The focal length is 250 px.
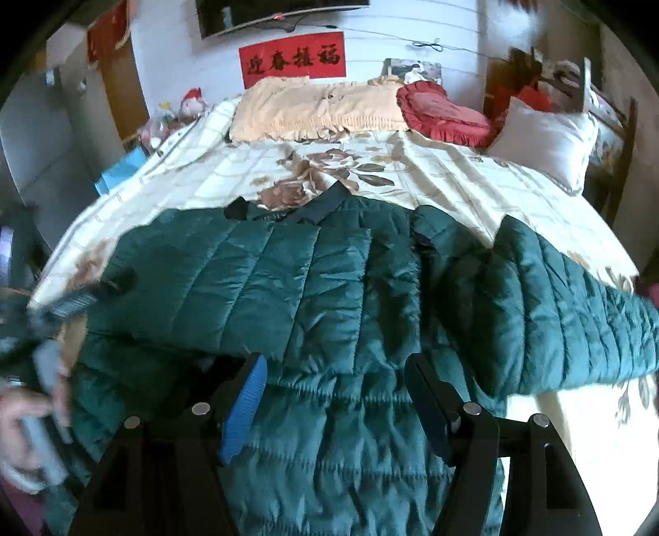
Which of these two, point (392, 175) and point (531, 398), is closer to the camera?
point (531, 398)

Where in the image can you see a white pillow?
(544, 136)

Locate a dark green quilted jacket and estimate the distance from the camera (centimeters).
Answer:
[288, 280], 19.4 centimeters

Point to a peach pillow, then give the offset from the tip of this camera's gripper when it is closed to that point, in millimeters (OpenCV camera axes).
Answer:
[313,107], offset (-64, -679, 588)

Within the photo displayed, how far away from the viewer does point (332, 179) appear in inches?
14.35

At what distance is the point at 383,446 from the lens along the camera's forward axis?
132 mm

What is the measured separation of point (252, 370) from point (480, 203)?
0.390 m

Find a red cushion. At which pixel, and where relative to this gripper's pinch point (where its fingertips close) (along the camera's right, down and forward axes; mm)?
[441,111], offset (369, -642, 509)

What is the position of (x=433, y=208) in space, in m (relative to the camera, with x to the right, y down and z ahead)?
(0.115, -0.094, 0.258)

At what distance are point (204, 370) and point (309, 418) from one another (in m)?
0.089

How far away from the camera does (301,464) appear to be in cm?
12.7

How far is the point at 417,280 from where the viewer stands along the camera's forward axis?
19.8 centimetres

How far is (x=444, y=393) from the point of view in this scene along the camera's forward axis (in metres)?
0.078

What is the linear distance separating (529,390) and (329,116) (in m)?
0.894

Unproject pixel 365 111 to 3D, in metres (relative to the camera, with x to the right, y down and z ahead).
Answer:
(0.115, -0.610, 0.696)

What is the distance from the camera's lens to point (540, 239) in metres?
0.187

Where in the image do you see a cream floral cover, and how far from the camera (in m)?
(453, 177), 0.382 m

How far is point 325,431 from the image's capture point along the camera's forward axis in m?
0.142

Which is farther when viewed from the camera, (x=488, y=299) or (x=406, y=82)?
(x=406, y=82)

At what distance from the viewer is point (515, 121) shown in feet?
1.782

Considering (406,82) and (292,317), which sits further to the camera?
(406,82)

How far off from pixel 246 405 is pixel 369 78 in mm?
1228
